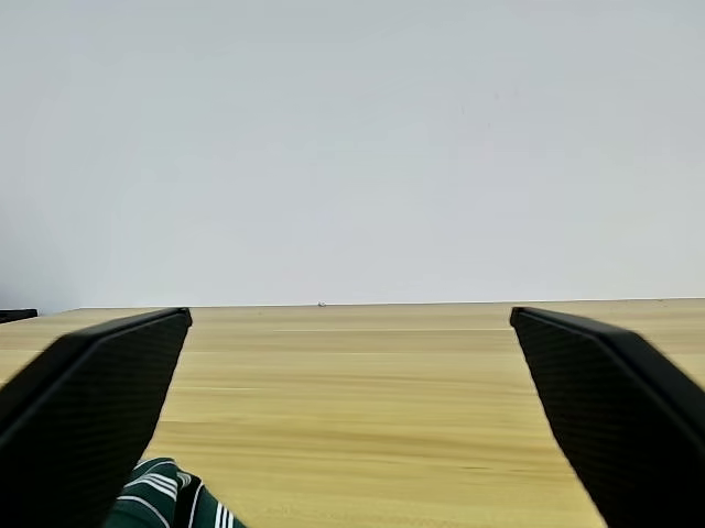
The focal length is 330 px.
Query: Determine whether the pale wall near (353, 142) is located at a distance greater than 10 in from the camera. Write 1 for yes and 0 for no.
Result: 1
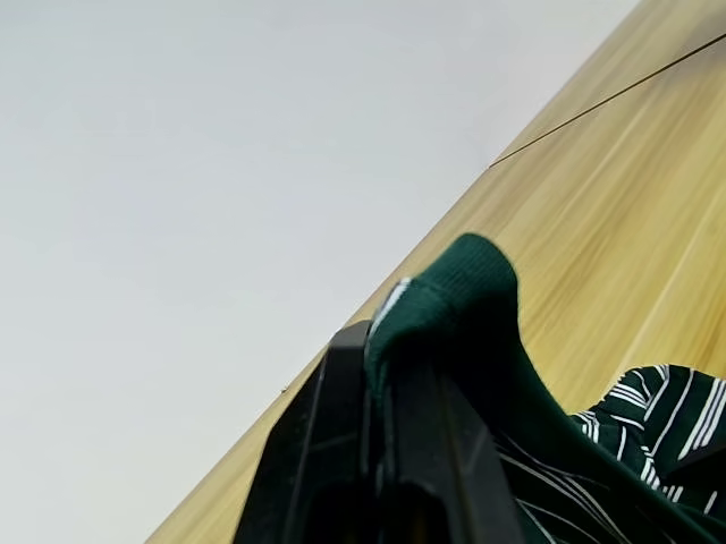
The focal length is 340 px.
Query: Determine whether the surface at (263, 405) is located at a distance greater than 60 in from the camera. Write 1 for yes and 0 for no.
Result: 0
